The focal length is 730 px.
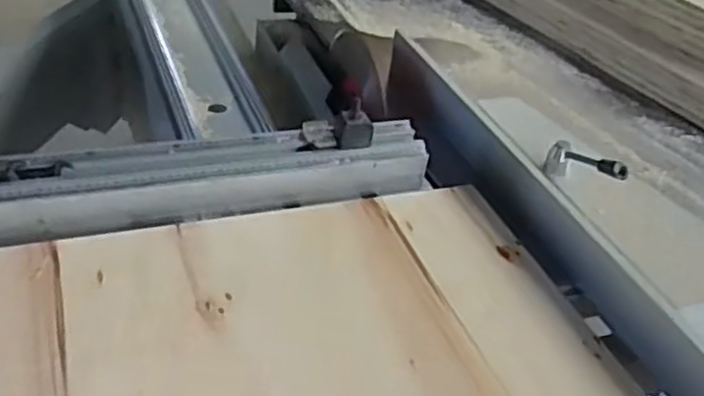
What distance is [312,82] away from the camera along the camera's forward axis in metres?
1.313

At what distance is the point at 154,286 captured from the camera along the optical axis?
77.3cm

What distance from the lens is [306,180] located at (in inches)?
36.71

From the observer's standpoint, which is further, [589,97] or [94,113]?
[94,113]

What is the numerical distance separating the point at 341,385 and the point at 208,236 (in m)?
0.254

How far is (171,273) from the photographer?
791mm

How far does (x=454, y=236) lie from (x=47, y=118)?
4.298 ft

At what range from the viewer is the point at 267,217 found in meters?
0.861

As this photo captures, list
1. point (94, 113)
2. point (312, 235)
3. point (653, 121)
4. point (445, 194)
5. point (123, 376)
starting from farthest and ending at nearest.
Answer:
point (94, 113) → point (653, 121) → point (445, 194) → point (312, 235) → point (123, 376)

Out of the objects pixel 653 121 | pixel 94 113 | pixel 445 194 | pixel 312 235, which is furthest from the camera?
pixel 94 113

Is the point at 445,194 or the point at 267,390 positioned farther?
the point at 445,194

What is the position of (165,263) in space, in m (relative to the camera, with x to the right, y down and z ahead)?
(-0.203, 0.072, 0.803)

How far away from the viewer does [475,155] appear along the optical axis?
1.031m

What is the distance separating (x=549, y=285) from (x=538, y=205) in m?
0.133

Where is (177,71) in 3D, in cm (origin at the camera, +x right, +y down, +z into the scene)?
(-31.3, -22.6, 133.5)

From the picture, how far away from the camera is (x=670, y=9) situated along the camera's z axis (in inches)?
49.49

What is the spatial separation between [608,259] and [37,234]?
2.101 feet

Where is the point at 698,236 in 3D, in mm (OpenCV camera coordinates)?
(410, 45, 846)

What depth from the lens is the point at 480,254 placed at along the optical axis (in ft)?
2.847

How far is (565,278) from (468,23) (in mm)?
718

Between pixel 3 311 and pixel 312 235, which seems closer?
pixel 3 311

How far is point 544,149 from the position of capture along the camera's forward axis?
38.75 inches

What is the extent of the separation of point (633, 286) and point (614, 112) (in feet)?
1.708
